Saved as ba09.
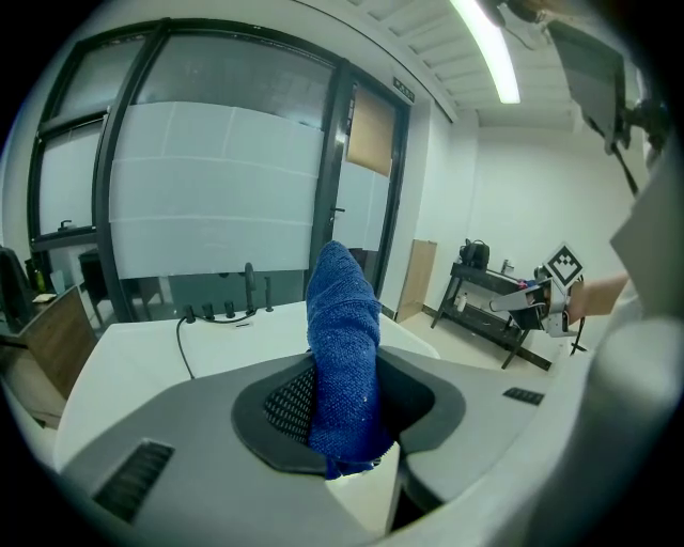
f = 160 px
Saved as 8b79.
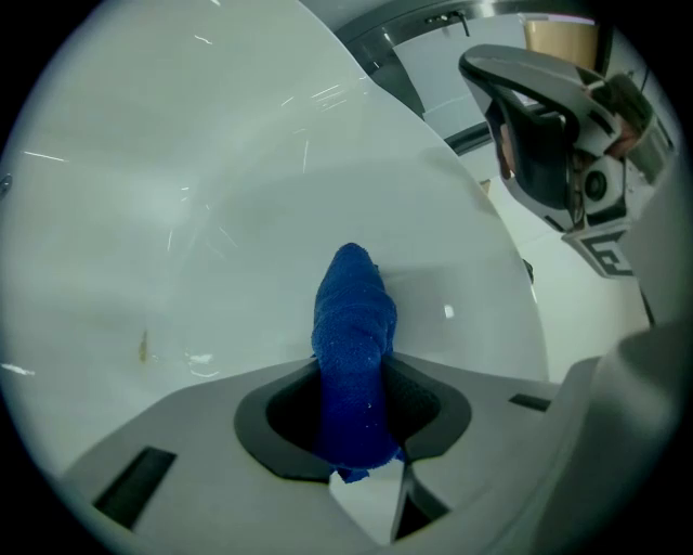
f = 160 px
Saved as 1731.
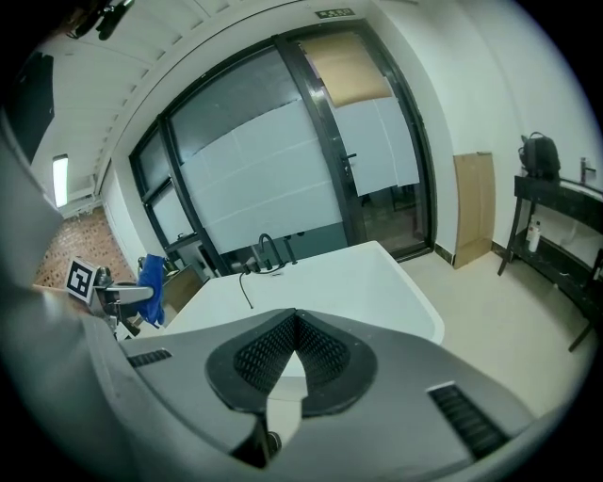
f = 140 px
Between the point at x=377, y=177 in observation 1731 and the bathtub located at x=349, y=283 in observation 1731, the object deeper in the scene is the point at x=377, y=177 in observation 1731.
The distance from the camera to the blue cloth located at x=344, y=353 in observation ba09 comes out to 8.6 cm.
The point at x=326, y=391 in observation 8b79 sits 8.0 cm from the camera.
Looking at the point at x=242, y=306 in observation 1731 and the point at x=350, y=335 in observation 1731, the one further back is the point at x=242, y=306 in observation 1731.
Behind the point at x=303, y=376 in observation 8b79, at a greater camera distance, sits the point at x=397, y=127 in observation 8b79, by 7.3 cm.
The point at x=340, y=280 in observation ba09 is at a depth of 10.7 cm.
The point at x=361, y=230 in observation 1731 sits 126.8 cm from the camera.
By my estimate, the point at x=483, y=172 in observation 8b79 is 73.2 cm from the camera.
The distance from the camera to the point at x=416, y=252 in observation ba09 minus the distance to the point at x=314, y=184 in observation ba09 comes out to 47.6 cm.
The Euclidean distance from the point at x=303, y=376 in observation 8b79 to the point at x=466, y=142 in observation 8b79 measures 138.3 cm.
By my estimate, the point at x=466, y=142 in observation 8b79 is 74.3 cm from the camera.
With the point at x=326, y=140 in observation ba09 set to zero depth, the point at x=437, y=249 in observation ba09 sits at 87.3 cm.
